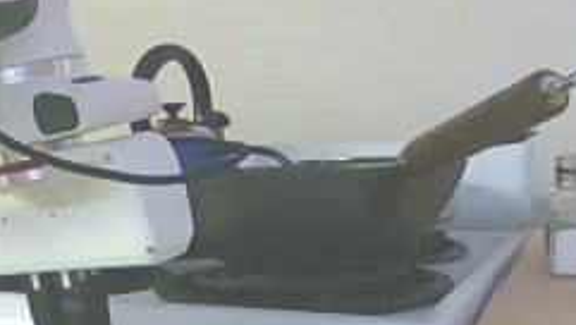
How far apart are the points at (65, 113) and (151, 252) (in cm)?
9.0
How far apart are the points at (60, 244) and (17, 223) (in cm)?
3.8
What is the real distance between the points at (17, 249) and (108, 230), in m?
0.08
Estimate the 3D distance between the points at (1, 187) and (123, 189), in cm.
10.7
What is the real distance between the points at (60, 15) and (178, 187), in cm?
12.7
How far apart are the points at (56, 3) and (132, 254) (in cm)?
15.7
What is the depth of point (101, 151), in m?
0.53
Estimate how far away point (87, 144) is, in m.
0.53
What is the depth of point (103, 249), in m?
0.55
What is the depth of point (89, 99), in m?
0.53
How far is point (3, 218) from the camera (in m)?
0.60
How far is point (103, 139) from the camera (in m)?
0.53
